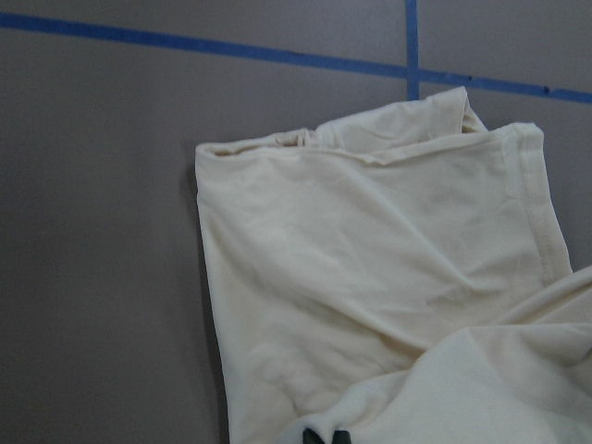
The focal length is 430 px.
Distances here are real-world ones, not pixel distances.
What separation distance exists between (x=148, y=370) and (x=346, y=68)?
260 mm

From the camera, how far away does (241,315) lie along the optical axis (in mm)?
287

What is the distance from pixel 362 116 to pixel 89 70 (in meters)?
0.195

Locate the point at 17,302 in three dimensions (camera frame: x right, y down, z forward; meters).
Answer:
(-0.175, 0.049, 0.268)

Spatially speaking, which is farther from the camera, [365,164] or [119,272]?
[365,164]

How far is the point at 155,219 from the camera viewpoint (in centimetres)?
29.2

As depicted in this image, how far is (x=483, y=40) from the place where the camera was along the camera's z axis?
36.5 centimetres

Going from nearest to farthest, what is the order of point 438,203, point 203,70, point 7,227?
point 7,227
point 203,70
point 438,203

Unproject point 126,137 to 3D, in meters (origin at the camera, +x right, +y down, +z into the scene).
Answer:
(-0.116, -0.060, 0.294)

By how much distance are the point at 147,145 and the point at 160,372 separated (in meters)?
0.152

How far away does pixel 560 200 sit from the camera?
36.6cm

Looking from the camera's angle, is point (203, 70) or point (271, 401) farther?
point (203, 70)

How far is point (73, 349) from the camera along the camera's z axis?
0.272 m

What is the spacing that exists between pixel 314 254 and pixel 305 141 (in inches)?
3.17

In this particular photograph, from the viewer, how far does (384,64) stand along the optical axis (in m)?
0.342

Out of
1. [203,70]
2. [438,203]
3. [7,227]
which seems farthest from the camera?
[438,203]

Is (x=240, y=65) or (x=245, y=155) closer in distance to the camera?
(x=245, y=155)

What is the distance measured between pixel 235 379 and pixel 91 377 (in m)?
0.091

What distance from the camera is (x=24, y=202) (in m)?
0.276

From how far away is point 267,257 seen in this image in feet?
0.948

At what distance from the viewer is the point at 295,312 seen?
29.3 cm

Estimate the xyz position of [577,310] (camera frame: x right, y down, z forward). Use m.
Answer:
(0.198, 0.060, 0.302)

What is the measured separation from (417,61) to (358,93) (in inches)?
2.40
